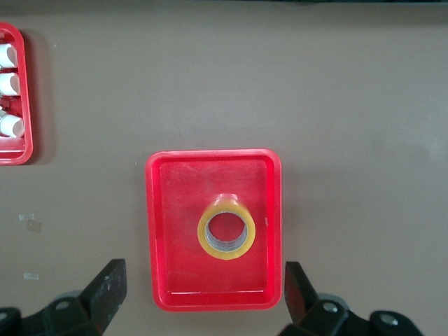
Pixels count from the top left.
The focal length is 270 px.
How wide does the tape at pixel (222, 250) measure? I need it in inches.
Best guess: 4.4 in.
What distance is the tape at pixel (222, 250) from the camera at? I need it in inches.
I'd say 21.0 in.
